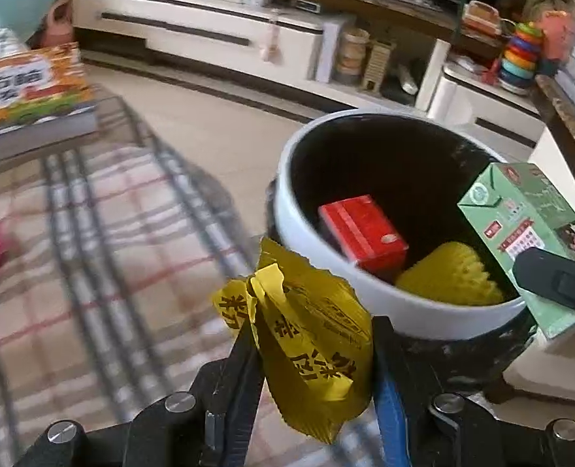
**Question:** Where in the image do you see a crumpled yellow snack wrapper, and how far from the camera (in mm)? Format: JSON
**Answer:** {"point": [313, 339], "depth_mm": 96}

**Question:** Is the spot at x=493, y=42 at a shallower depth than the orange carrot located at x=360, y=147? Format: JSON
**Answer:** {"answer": null}

